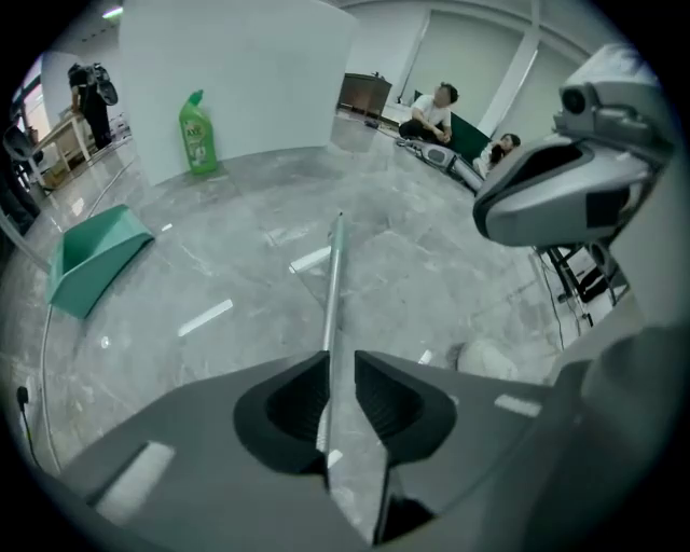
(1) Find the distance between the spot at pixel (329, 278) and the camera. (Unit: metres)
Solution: 0.229
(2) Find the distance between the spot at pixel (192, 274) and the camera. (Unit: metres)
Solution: 0.195
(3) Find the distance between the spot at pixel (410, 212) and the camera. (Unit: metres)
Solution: 0.427
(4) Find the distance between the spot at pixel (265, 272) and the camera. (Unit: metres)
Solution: 0.227
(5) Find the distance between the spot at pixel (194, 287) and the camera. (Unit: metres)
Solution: 0.186
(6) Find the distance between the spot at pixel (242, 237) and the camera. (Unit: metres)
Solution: 0.251
